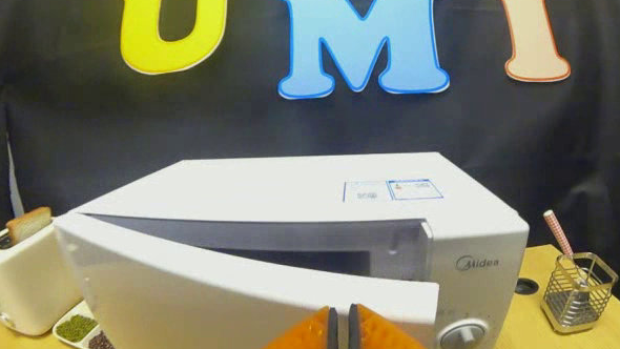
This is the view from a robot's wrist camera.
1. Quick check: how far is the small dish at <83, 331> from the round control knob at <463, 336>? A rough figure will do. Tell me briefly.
Close to 477 mm.
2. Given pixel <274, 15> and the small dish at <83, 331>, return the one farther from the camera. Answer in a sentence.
Pixel <274, 15> is further.
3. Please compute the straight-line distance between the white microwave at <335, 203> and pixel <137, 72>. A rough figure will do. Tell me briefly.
About 633 mm.
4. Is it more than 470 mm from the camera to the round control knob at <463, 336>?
No.
